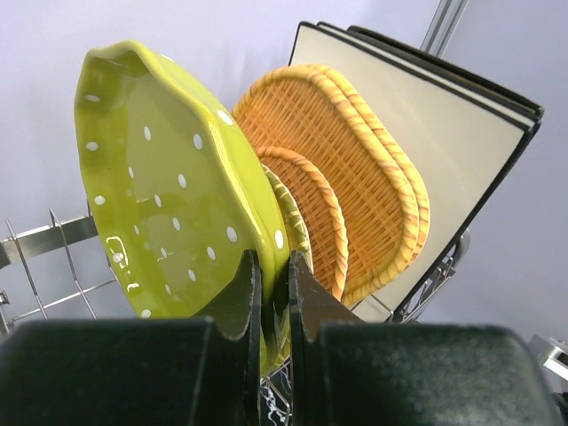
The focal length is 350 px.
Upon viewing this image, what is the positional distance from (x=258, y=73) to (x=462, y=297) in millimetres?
593

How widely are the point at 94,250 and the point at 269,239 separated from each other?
0.422m

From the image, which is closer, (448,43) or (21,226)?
(21,226)

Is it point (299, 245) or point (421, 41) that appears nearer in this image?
point (299, 245)

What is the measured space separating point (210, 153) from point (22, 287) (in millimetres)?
416

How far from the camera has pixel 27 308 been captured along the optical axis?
0.455 meters

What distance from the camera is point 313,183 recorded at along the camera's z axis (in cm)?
25.9

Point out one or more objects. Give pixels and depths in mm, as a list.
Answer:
- cream square plates (444, 151): 244 mm
- orange woven plates (355, 168): 260 mm
- lime-green dotted plate (164, 204): 209 mm

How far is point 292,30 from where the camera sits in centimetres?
44.1

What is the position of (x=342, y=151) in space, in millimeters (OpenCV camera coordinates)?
(44, -50, 265)

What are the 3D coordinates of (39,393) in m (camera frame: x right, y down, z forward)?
(-0.021, 0.015, 0.030)

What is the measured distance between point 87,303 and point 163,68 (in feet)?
1.516

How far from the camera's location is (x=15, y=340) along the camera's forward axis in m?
0.033

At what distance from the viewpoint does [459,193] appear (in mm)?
242

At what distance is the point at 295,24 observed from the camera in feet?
1.443

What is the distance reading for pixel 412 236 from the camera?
236mm

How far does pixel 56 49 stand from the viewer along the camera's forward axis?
0.990 ft
